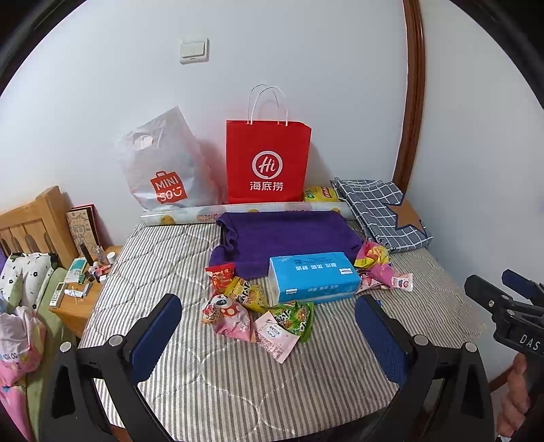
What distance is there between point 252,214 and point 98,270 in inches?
24.07

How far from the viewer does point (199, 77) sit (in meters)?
0.469

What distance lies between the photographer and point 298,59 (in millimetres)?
475

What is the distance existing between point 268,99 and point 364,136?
0.380 m

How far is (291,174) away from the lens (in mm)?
585

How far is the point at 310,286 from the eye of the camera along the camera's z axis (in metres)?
0.333

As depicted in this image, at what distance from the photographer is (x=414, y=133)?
0.609m

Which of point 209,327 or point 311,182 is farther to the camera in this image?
point 311,182

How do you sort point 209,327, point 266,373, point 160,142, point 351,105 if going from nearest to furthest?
point 266,373, point 209,327, point 160,142, point 351,105

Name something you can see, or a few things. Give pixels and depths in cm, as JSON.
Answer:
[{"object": "blue tissue box", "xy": [315, 277], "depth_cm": 34.6}, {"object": "striped bed", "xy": [163, 272], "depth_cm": 40.9}]

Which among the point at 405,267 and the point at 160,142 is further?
the point at 405,267

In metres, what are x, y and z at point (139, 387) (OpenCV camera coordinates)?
(-0.190, 0.223, 0.201)

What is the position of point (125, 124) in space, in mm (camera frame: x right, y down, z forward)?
(-473, -367, 495)

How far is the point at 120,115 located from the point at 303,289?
74.3 cm

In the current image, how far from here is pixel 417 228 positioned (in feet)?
1.810

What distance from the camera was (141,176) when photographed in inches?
18.98

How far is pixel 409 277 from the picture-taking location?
37.1 cm

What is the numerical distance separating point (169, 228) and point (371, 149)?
2.512ft
